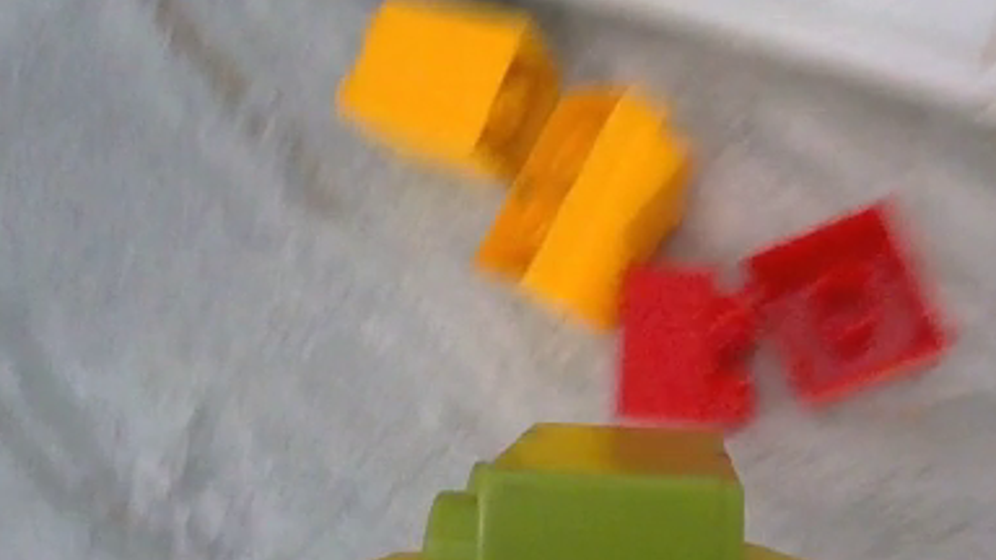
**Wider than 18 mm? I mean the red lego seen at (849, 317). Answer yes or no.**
Yes.

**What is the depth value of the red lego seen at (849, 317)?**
Its depth is about 200 mm.

